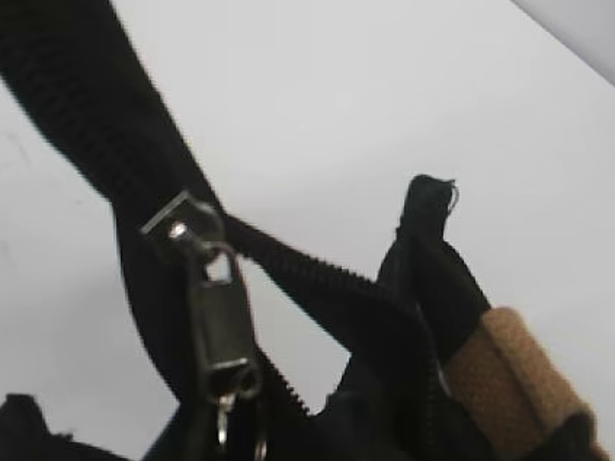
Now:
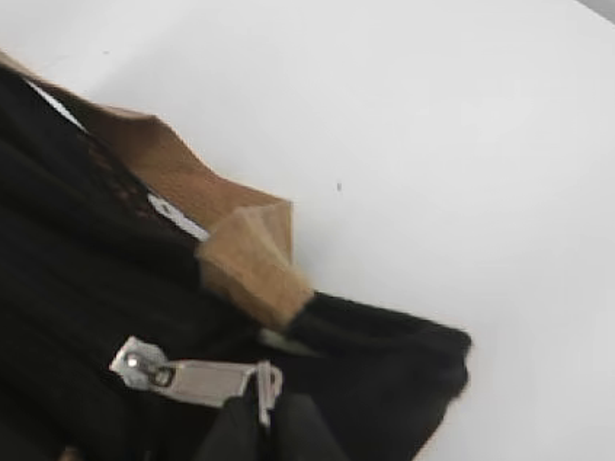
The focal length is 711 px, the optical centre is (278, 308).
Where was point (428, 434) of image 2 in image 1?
out of view
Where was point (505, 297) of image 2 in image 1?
out of view
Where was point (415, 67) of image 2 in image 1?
out of view
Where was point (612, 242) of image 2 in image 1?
out of view
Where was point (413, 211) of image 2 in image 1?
out of view
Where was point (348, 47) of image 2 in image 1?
out of view
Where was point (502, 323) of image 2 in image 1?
out of view
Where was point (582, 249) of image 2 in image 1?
out of view
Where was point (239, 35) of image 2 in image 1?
out of view
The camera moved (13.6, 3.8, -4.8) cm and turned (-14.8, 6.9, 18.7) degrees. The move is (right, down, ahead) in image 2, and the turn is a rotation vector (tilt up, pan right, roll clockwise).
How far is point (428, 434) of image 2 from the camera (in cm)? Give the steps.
Match in image 1: out of view, so can't triangulate
Depth ≈ 31.6 cm
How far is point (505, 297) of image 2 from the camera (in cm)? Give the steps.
Match in image 1: out of view, so can't triangulate
Depth ≈ 34.0 cm
